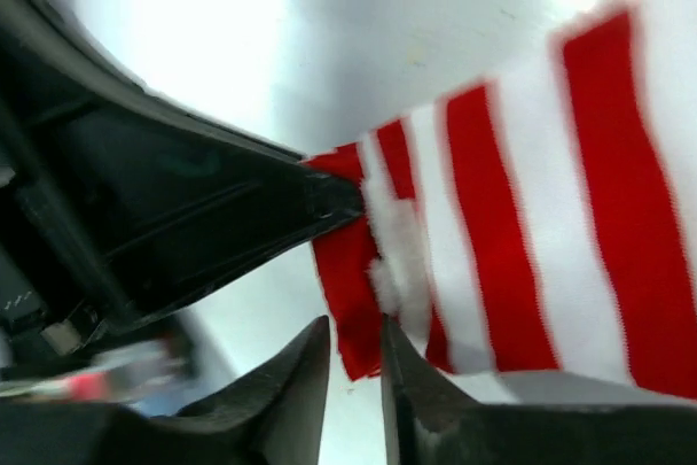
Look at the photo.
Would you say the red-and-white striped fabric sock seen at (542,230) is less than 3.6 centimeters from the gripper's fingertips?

no

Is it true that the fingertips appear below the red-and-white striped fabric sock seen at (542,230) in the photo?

yes

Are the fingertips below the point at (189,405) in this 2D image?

no

